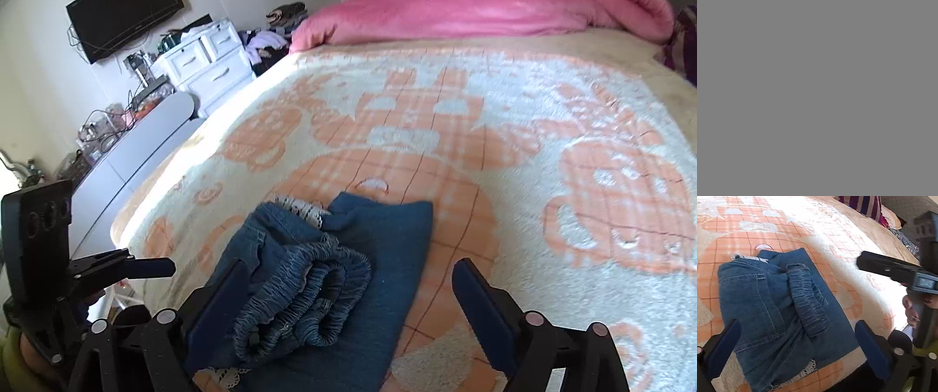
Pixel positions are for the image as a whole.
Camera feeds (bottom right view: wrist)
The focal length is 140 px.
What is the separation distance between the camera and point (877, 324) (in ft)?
0.998

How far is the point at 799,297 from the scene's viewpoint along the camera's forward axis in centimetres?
18.4

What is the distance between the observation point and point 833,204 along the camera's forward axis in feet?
2.579

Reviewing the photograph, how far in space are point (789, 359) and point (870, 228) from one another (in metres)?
0.852

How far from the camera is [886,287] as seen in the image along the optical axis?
1.308ft

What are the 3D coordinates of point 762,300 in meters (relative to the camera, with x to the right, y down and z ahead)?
(-0.066, 0.008, 0.164)

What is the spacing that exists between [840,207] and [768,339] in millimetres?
923

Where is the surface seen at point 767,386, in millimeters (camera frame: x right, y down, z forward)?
(-49, 100, 120)

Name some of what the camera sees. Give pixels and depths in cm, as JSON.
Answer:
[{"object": "blue denim pants", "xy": [776, 305], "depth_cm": 17.3}, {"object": "striped pillow", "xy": [864, 197], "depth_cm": 91.8}, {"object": "grey headboard", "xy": [902, 199], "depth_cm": 104.1}]

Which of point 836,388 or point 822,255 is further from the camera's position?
point 822,255

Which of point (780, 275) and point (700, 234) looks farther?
point (700, 234)

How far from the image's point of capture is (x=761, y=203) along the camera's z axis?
40.8 cm

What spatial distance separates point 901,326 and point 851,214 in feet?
2.431

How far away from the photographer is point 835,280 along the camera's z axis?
0.321m

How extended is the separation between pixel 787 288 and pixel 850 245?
356 mm

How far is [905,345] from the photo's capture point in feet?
1.000

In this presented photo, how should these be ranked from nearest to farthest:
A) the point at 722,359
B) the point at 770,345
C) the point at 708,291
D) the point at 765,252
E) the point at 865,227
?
the point at 722,359 < the point at 770,345 < the point at 708,291 < the point at 765,252 < the point at 865,227

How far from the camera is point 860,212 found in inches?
37.92
